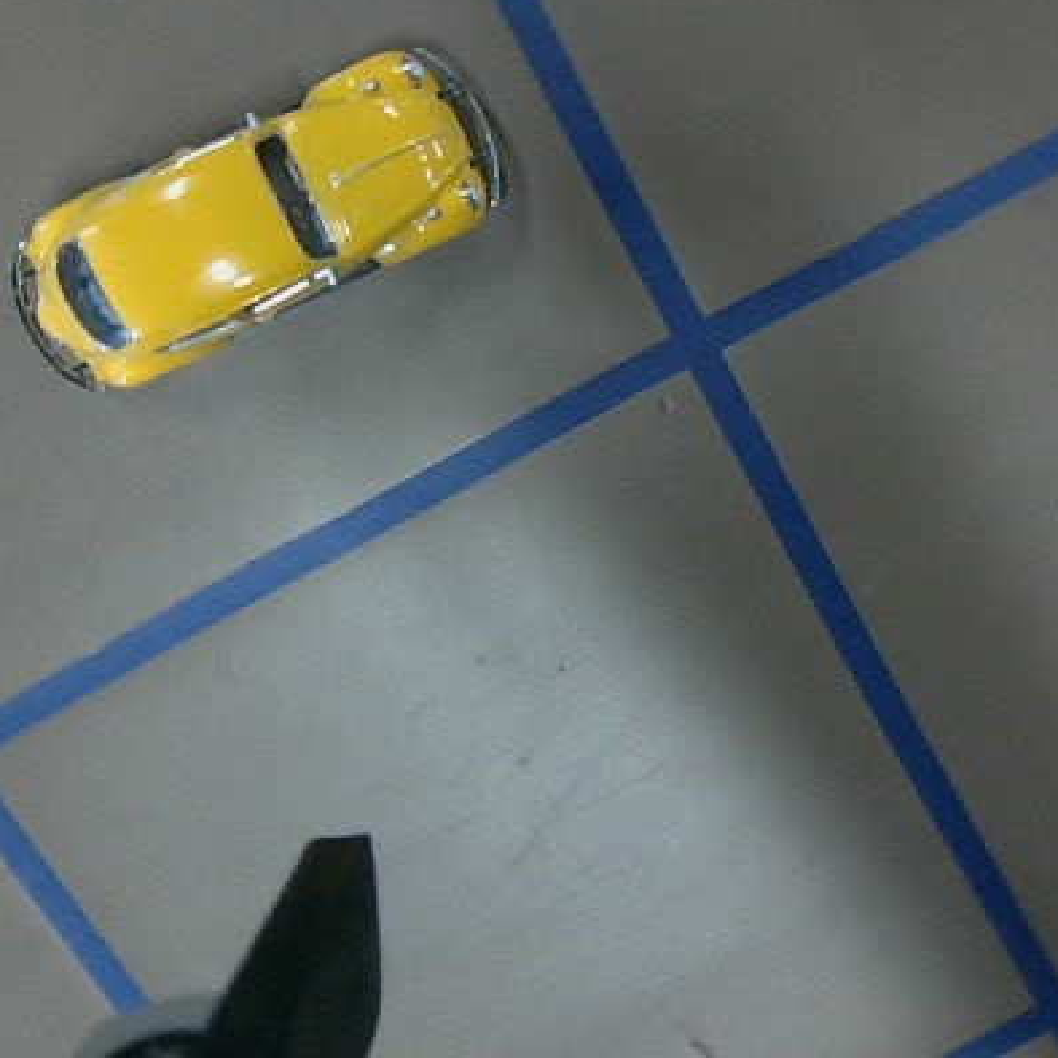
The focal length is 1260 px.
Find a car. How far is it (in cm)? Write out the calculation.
Location: (138, 277)
Edge pixels: (28, 331), (488, 111)
Span in pixels = √((488 − 28)² + (331 − 111)²) = 510 px
True span ≈ 13.4 cm
Distance from the camera = focal length × true span / span in pixels = 1260 × 13.4 / 510 = 33.1 cm
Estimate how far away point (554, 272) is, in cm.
33.9
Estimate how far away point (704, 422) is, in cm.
35.1
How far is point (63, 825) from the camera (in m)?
0.371
